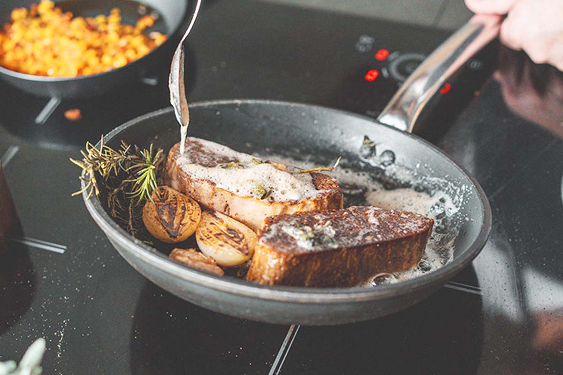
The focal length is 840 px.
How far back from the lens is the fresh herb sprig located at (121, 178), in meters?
0.613
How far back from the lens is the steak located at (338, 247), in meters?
0.552
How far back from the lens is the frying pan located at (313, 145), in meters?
0.703
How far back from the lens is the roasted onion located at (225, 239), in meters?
0.580
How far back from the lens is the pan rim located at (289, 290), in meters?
0.503
